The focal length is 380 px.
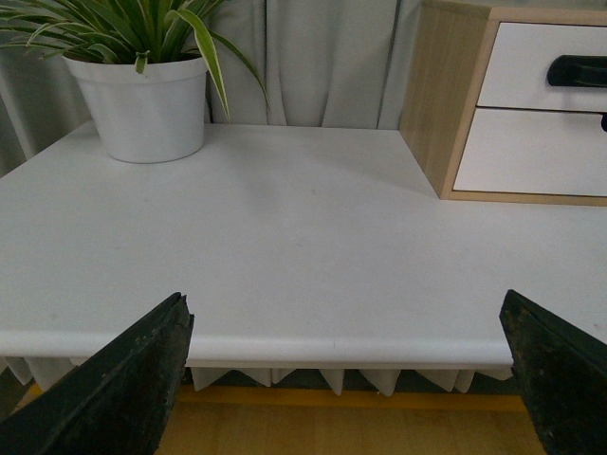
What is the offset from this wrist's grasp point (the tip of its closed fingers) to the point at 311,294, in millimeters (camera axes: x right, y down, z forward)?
(-3, 33, 218)

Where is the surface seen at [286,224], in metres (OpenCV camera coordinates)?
(-0.018, -0.010, 0.413)

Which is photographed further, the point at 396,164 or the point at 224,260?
the point at 396,164

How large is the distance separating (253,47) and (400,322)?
1.667ft

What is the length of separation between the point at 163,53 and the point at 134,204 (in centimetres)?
19.2

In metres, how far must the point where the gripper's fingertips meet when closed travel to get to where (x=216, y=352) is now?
0.200

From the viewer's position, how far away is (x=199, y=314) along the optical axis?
0.972 ft

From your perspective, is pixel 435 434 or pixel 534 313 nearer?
pixel 534 313

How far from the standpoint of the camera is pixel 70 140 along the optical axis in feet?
2.017

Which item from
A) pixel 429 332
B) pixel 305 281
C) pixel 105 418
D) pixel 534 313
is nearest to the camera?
pixel 105 418

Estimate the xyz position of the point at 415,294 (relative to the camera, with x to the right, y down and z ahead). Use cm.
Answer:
(9.6, 5.2, 32.3)

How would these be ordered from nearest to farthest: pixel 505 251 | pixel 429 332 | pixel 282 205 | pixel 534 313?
pixel 534 313, pixel 429 332, pixel 505 251, pixel 282 205

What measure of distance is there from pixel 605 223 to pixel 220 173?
47.2 cm

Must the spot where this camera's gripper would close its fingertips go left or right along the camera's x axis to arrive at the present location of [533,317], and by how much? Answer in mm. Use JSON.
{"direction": "right", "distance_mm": 42}

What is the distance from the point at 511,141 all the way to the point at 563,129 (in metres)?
0.054

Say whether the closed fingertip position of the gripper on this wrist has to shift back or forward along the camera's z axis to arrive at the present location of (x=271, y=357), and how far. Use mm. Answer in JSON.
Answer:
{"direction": "forward", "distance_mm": 174}

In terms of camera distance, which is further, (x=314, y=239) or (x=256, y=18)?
(x=256, y=18)

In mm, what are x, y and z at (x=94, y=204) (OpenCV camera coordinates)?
(-244, -33, 439)

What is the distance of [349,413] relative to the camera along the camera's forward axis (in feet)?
3.487

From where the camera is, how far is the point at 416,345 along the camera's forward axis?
27.9 centimetres

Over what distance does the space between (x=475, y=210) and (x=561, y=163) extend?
10.8 centimetres

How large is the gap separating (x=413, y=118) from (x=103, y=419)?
60.3cm

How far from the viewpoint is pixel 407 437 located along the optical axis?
3.306 ft

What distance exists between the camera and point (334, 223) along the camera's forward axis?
418 mm

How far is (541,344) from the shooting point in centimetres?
8.3

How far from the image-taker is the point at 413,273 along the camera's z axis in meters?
0.347

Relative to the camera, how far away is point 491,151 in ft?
1.394
